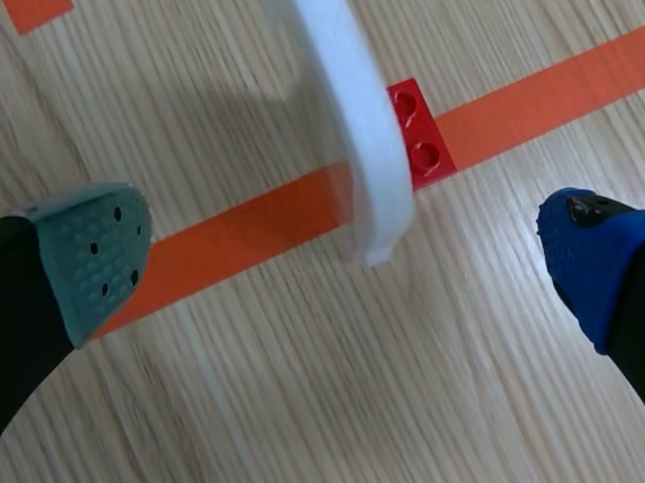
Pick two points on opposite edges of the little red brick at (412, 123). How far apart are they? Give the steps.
Physical size ≈ 3.5 cm
Edges: (396, 85), (436, 180)
Size in pixels = √((436 − 396)² + (180 − 85)²) = 103 px
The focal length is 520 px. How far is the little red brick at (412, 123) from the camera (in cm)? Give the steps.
Distance = focal length × physical size / size in pixels = 520 × 3.5 / 103 = 17.7 cm
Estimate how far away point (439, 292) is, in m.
0.172
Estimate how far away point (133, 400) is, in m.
0.164
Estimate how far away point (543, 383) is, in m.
0.171
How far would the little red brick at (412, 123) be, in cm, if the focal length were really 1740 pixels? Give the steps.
Distance = focal length × physical size / size in pixels = 1740 × 3.5 / 103 = 59.1 cm
